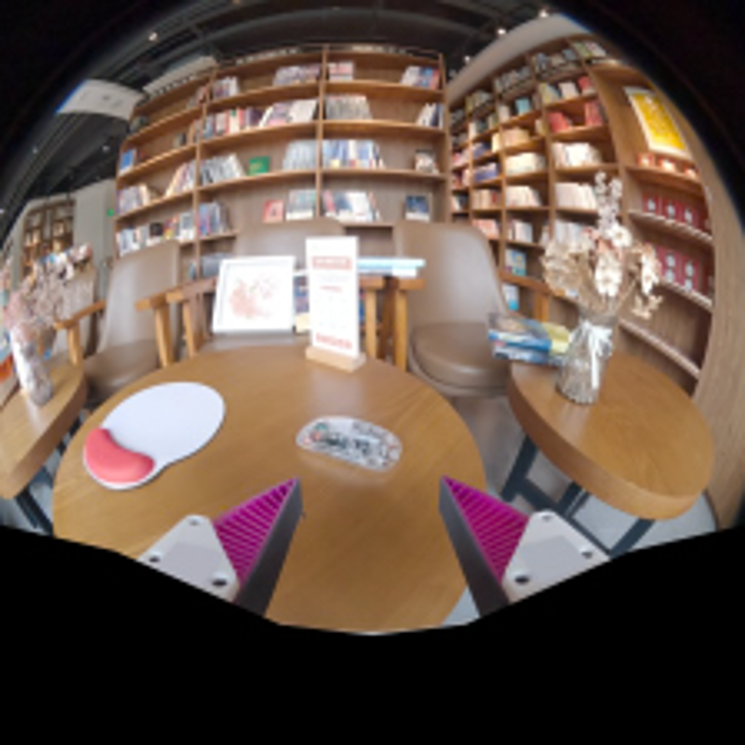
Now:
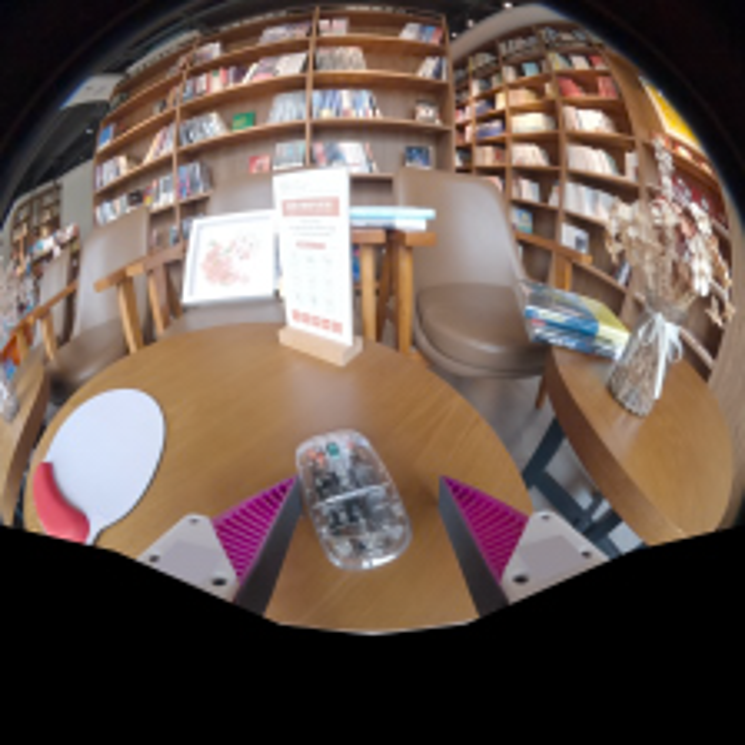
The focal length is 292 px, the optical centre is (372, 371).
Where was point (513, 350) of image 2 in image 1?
[489, 372]
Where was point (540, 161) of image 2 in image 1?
[531, 201]
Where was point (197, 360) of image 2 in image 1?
[243, 366]
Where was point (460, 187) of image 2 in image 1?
[451, 236]
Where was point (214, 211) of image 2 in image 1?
[240, 252]
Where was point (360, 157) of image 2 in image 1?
[365, 207]
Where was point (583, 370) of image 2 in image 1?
[539, 378]
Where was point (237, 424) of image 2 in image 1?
[280, 401]
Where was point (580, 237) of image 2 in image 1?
hidden
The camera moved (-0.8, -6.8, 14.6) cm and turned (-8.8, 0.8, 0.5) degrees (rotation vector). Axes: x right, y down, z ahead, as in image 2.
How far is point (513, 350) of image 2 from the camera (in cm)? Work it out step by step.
In image 1: (489, 372)
Lens distortion: too large to triangulate
Estimated depth: about 58.6 cm
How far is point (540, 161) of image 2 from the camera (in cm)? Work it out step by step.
In image 1: (531, 201)
Lens distortion: too large to triangulate
Estimated depth: about 168.7 cm
